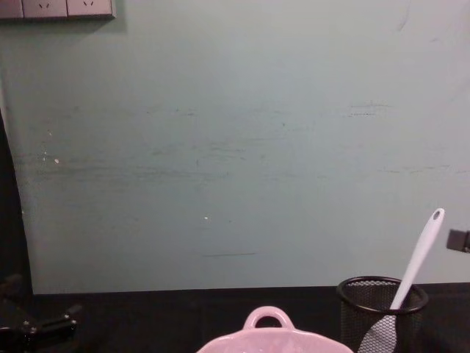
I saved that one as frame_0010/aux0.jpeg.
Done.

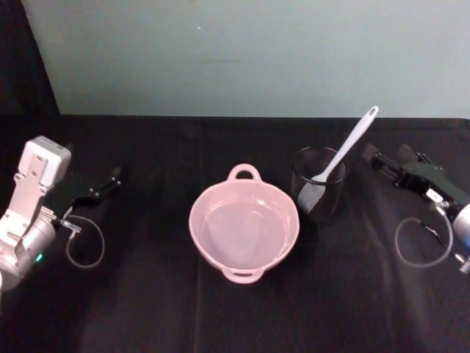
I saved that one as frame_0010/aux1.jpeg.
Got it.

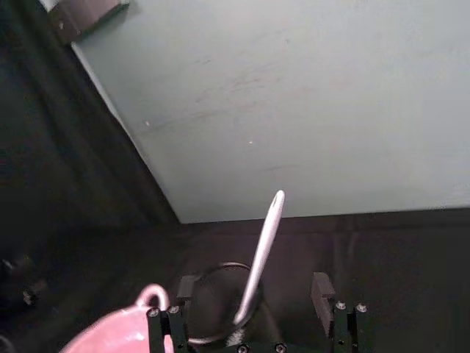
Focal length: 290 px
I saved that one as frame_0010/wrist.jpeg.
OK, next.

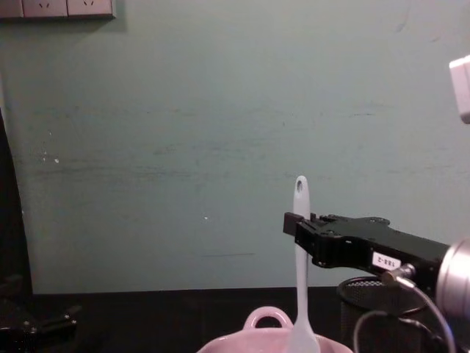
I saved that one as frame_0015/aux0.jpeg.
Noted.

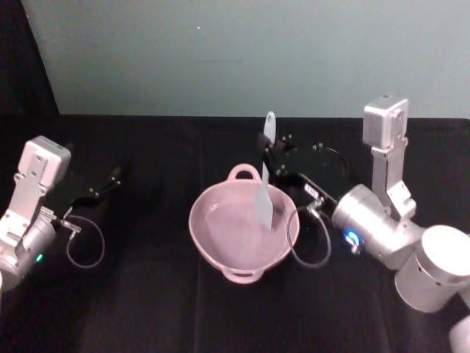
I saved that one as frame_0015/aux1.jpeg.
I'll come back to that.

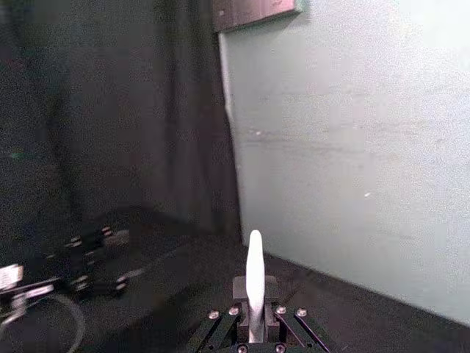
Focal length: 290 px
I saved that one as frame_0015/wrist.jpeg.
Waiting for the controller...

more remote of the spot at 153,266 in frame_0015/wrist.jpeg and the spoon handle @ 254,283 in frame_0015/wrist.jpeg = spot at 153,266 in frame_0015/wrist.jpeg
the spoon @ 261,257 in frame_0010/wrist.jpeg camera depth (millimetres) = 241
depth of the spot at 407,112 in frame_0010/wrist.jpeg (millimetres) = 605
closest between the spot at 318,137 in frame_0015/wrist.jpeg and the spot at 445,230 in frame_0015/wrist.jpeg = spot at 445,230 in frame_0015/wrist.jpeg
